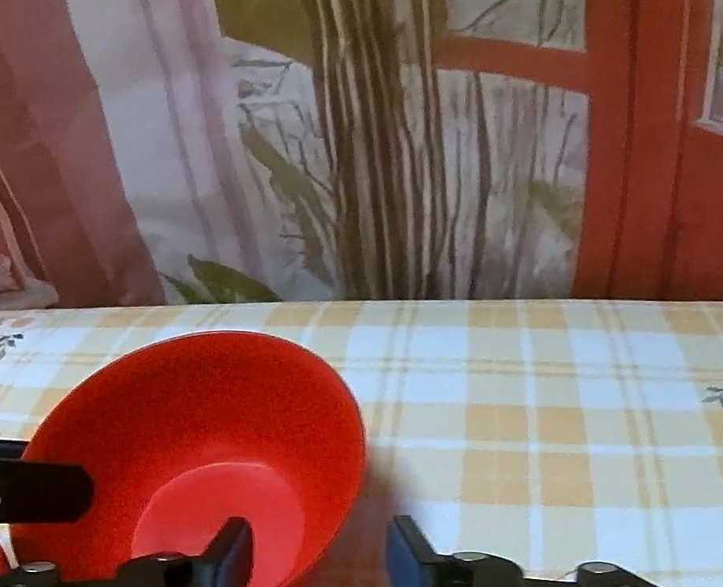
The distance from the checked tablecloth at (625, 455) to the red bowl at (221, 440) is 15.5 cm.
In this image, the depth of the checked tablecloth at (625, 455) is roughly 21.2 cm.
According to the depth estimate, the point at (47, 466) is 14.9 cm from the camera.
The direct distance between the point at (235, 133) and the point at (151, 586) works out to 30.0 cm.
